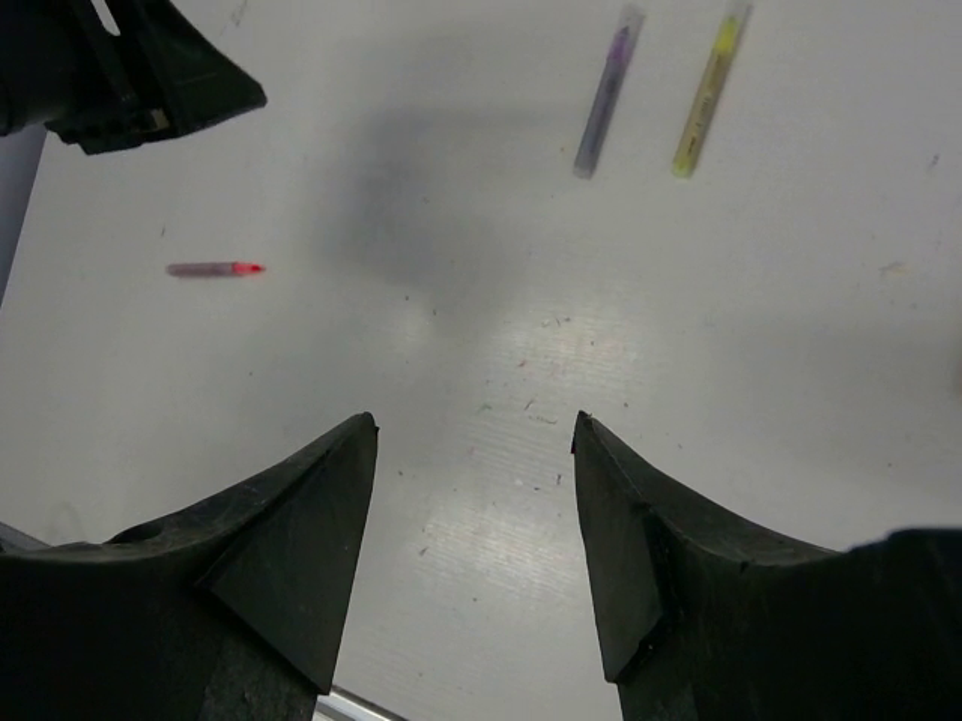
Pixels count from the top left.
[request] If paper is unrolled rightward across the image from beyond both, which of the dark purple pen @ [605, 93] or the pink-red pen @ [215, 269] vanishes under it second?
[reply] The dark purple pen.
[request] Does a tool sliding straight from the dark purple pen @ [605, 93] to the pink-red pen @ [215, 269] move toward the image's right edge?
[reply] No.
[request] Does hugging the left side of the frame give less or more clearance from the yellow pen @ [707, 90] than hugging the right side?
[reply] More.
